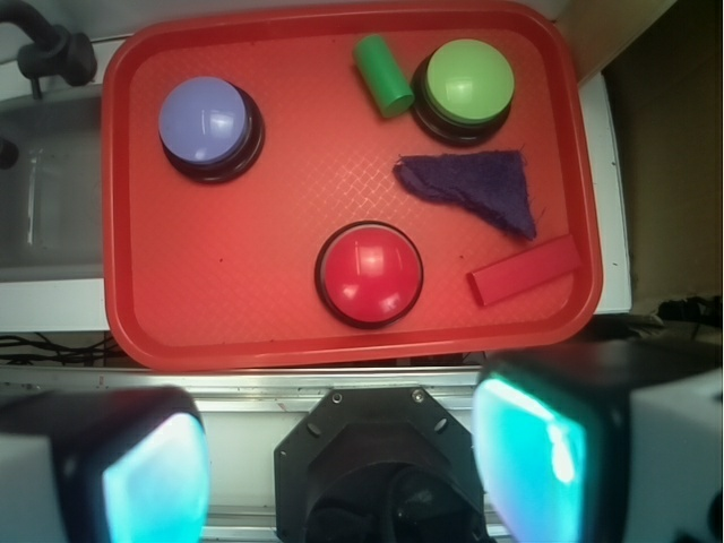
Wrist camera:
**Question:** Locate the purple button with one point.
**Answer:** (205, 121)

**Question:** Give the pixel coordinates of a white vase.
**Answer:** No white vase in view.

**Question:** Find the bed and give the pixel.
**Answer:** Not in view.

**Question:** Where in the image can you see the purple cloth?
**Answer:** (475, 187)

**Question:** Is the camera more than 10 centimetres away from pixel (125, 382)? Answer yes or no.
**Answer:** Yes.

